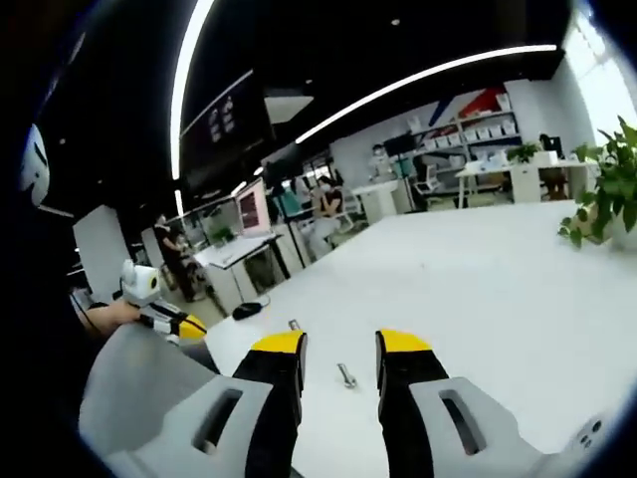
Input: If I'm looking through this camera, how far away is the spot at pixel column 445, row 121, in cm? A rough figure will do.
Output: I'd say 426 cm.
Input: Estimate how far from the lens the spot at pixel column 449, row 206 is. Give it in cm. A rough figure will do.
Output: Roughly 382 cm from the viewpoint.
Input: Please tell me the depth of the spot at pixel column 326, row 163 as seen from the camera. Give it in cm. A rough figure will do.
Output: I'd estimate 631 cm.
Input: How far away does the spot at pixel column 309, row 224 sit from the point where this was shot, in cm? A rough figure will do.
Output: About 267 cm from the camera.
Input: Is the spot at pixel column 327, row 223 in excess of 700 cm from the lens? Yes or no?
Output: No.
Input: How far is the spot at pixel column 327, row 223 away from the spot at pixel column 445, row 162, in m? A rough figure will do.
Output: approx 4.01 m
